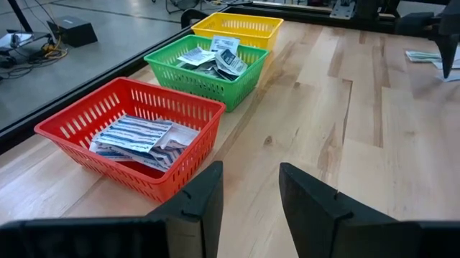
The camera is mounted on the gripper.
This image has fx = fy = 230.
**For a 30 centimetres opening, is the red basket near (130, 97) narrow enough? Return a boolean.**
True

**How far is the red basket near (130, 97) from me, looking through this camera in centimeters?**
Approximately 29.6 centimetres.

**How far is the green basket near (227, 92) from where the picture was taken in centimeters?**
Maybe 30.5 centimetres.

